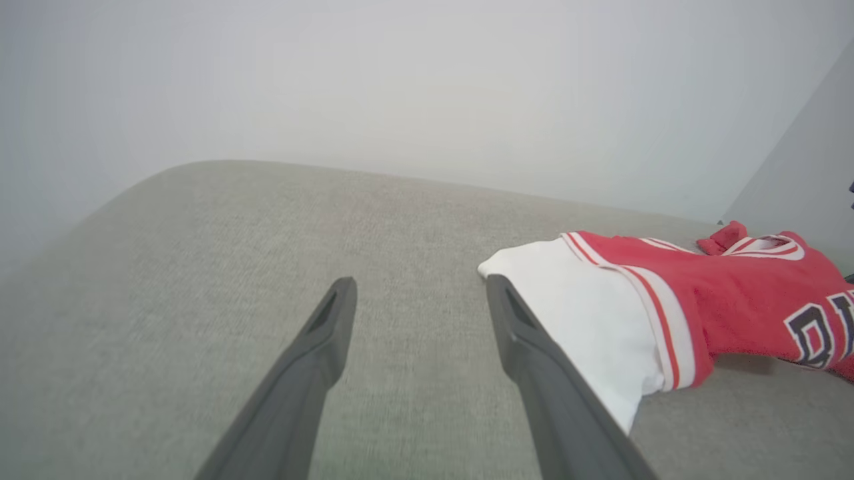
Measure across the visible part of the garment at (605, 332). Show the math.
Physical span ≈ 13.0 cm
Opposite edges: (525, 245), (658, 390)
Span in the image = √((658 - 525)² + (390 - 245)²) = 197 px
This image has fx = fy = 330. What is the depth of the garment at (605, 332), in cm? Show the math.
Depth = focal length · physical span / span in the image = 330 · 13.0 / 197 = 21.8 cm
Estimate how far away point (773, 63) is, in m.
0.47
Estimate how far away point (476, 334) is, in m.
0.21
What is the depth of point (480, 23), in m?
0.46
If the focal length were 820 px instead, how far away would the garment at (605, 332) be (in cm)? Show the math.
Depth = focal length · physical span / span in the image = 820 · 13.0 / 197 = 54.1 cm
